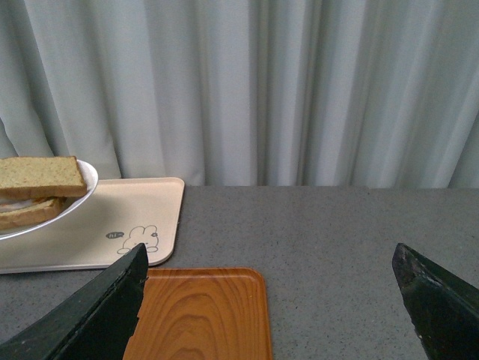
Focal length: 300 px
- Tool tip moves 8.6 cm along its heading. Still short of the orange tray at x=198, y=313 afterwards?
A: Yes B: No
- A
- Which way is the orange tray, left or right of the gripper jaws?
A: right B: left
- B
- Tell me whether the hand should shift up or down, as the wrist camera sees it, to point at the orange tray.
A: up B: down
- B
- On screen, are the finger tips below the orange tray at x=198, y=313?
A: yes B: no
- B
